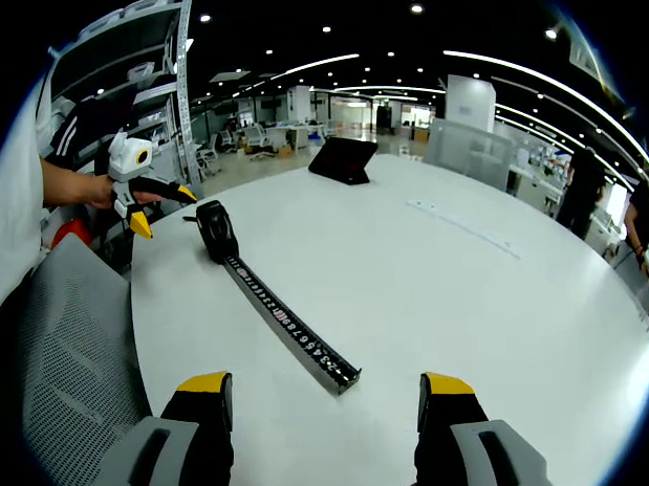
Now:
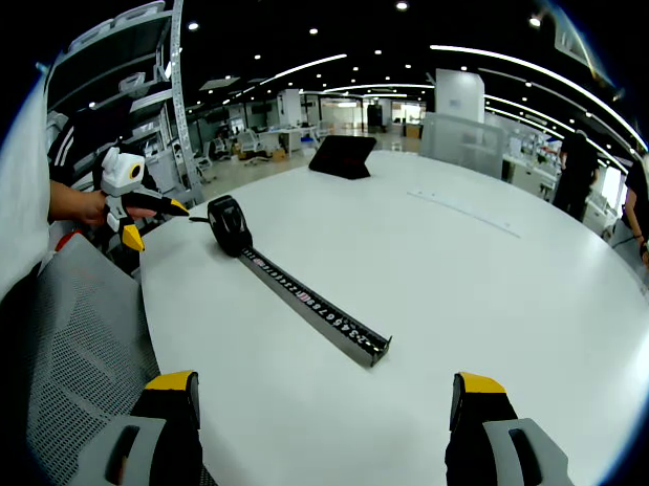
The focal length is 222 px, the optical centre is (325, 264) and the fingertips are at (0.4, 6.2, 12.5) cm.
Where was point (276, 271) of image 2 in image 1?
[257, 284]
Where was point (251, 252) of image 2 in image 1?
[235, 261]
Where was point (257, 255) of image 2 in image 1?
[241, 264]
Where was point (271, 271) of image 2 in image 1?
[252, 284]
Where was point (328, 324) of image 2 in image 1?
[300, 347]
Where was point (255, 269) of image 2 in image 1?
[237, 280]
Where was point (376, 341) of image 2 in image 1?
[346, 370]
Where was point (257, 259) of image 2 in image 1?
[240, 269]
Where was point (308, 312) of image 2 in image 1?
[283, 332]
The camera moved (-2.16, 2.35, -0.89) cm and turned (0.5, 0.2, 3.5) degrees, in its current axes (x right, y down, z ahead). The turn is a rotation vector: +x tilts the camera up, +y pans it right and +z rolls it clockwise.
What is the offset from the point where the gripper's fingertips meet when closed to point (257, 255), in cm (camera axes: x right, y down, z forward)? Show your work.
Match in image 1: (241, 264)
Lens distortion: too large to triangulate
Depth by eye ≈ 30.0 cm
Right of the camera ≈ -9.6 cm
Down from the camera ≈ -1.4 cm
Offset = (right, down, depth) − fingertips = (-9.6, -1.4, 30.0) − (0.4, 6.2, 12.5) = (-10.0, -7.6, 17.5) cm
Between the fingers? no
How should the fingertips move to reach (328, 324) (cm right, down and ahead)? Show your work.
Match in image 1: (300, 347)
Lens distortion: too large to triangulate
Depth by eye ≈ 20.1 cm
Right of the camera = (x − centre x) × depth / focal length = (328 − 325) × 20.1 / 222 = 0.3 cm
Down from the camera = (y − centre y) × depth / focal length = (324 − 264) × 20.1 / 222 = 5.4 cm
Offset = (right, down, depth) − fingertips = (0.3, 5.4, 20.1) − (0.4, 6.2, 12.5) = (-0.1, -0.8, 7.6) cm
Between the fingers? no
